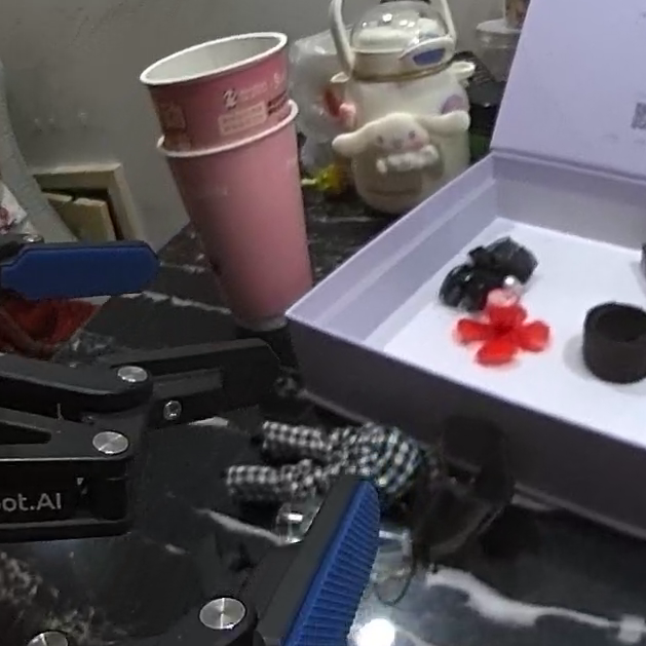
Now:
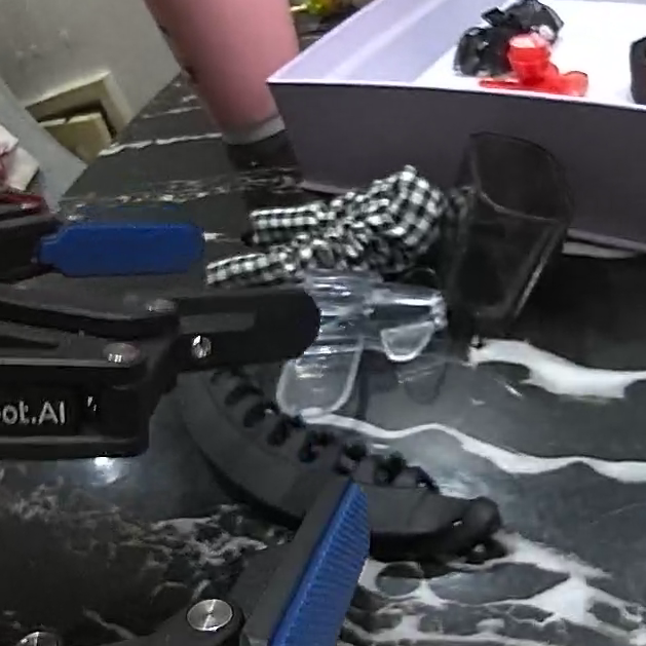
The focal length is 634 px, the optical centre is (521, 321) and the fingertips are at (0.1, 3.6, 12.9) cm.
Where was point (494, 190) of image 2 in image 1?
[460, 453]
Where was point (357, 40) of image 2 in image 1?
[361, 270]
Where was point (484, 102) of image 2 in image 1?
[459, 386]
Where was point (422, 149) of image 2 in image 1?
[406, 402]
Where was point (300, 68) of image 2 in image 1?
[311, 302]
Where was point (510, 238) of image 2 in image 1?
[470, 486]
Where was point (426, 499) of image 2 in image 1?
out of view
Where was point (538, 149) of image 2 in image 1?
[496, 431]
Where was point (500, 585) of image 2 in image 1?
out of view
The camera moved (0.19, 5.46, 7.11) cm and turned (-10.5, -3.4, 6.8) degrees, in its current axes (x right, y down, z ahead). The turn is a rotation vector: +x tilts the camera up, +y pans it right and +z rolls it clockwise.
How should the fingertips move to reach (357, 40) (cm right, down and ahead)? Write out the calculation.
Same point in image 1: (361, 270)
Lens distortion: too large to triangulate
Depth by eye ≈ 28.2 cm
Right of the camera ≈ -8.0 cm
Down from the camera ≈ -13.8 cm
Offset = (right, down, depth) - fingertips = (-8.0, -13.8, 28.2) - (0.1, 3.6, 12.9) = (-8.1, -17.4, 15.3) cm
Between the fingers? no
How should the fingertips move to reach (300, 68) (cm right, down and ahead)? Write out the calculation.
Same point in image 1: (311, 302)
Lens distortion: too large to triangulate
Depth by eye ≈ 25.3 cm
Right of the camera ≈ -9.8 cm
Down from the camera ≈ -11.2 cm
Offset = (right, down, depth) - fingertips = (-9.8, -11.2, 25.3) - (0.1, 3.6, 12.9) = (-9.9, -14.8, 12.4) cm
Between the fingers? no
